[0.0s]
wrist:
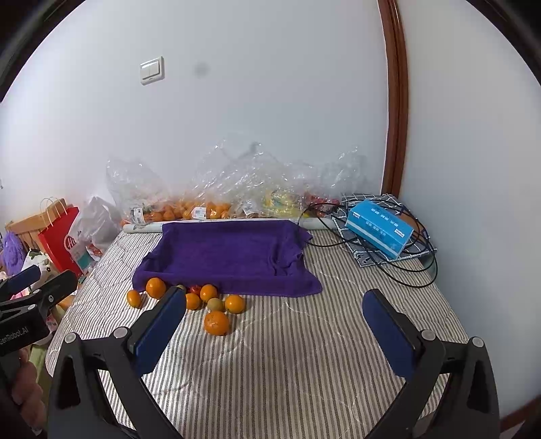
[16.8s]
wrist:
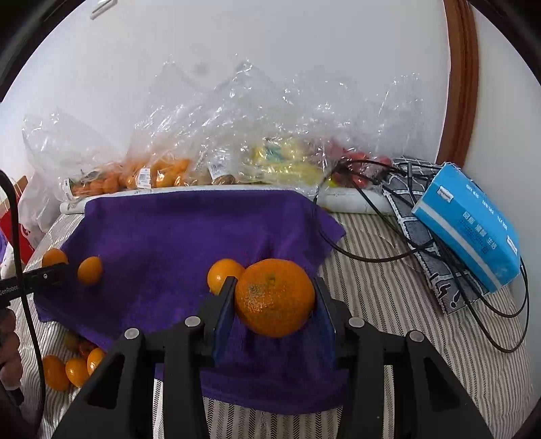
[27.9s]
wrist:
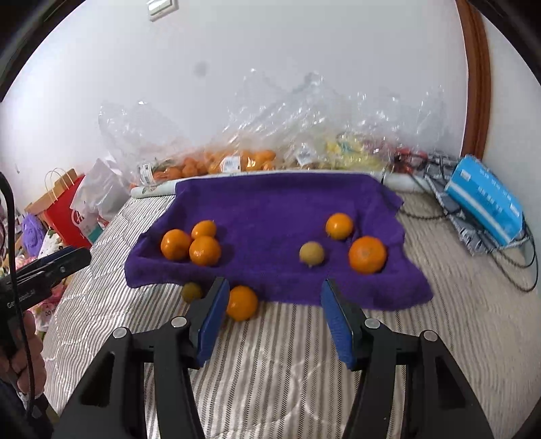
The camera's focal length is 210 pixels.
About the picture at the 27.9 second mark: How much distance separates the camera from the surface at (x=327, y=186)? Around 331 mm.
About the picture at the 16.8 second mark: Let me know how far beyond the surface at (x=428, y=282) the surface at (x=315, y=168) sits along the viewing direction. The surface at (x=315, y=168) is farther by 70 mm.
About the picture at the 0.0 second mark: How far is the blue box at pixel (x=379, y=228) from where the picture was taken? Roughly 427 mm.
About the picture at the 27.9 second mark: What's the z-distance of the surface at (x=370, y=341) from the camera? The camera is 66 mm from the surface at (x=370, y=341).
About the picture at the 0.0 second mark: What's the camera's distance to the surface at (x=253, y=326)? Approximately 325 mm.
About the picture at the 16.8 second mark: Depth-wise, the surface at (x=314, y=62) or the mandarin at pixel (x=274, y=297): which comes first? The mandarin at pixel (x=274, y=297), by the look of it.
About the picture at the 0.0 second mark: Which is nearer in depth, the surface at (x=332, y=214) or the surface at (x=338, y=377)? The surface at (x=338, y=377) sits closer.
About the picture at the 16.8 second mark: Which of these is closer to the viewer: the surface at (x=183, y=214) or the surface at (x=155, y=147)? The surface at (x=183, y=214), by the look of it.
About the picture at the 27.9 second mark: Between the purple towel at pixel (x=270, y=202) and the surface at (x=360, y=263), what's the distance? About 187 mm apart.
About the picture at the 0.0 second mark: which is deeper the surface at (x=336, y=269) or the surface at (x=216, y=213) Farther: the surface at (x=216, y=213)
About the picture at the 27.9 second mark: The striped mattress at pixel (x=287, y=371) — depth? 157 mm.
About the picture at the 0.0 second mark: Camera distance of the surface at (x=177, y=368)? That's 248 mm.
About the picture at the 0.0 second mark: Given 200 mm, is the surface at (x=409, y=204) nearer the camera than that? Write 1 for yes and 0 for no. 0
